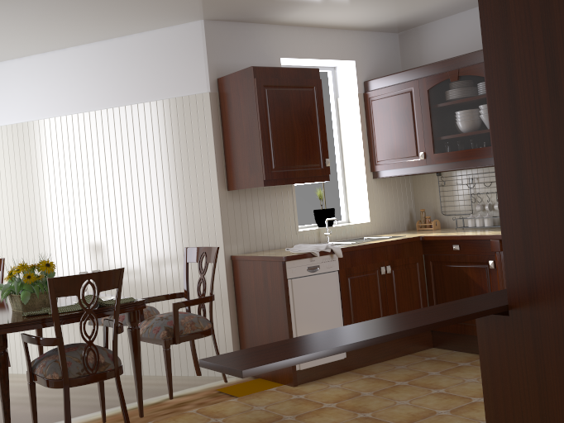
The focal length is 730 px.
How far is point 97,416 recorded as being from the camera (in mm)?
4294

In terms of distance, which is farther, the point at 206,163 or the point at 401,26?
the point at 401,26

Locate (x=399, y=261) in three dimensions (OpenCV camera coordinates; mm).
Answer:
(818, 347, 5147)

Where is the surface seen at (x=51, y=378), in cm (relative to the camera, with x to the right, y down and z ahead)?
(-96, 70, 304)

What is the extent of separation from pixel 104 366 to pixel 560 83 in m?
2.13

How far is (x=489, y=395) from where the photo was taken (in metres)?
2.29

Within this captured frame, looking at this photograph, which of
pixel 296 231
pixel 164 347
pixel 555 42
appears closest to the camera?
pixel 555 42

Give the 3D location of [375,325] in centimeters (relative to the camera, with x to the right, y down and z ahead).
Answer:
(26, 32, 206)

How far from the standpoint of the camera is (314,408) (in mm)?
4077

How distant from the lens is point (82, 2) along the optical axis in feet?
14.0

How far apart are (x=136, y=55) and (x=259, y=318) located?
6.75 feet

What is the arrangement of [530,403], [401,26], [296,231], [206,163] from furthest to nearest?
[401,26] > [296,231] > [206,163] > [530,403]

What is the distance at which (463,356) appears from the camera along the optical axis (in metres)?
4.99

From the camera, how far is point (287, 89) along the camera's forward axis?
4.79 meters

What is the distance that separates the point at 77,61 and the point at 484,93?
2.92m

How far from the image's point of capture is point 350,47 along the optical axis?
575cm

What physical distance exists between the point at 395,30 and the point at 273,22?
1226 millimetres

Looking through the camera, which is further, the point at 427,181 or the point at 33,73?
the point at 427,181

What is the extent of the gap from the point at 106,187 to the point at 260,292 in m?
1.45

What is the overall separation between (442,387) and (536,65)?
2.66m

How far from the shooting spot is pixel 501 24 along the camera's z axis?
2131mm

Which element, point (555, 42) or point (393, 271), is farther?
point (393, 271)

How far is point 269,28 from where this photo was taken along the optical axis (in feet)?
17.4
